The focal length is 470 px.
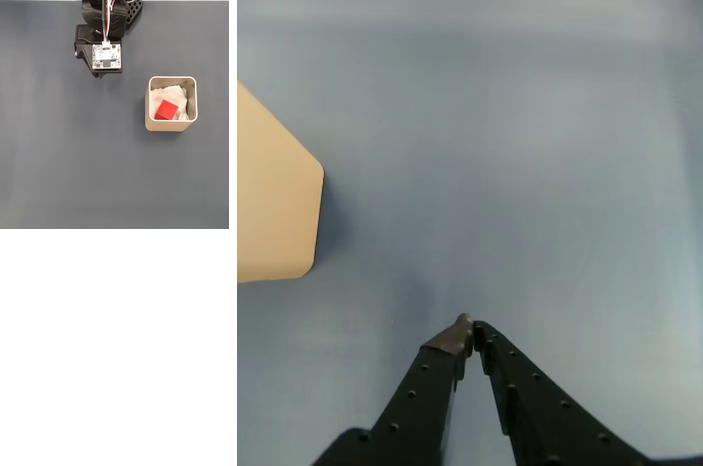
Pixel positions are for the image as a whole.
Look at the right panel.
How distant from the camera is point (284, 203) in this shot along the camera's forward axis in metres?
0.155

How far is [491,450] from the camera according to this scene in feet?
0.647

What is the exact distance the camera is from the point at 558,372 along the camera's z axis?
0.208 meters

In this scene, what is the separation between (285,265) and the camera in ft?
0.541

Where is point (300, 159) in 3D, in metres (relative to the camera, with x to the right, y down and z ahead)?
(-0.065, -0.028, 0.170)

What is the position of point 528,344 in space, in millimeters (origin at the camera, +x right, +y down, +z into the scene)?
(28, 51, 209)

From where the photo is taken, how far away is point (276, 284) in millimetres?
206

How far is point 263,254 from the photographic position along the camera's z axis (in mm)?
139

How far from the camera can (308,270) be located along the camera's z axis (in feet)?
0.658

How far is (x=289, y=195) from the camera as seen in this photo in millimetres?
161

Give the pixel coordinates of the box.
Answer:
[250,203]
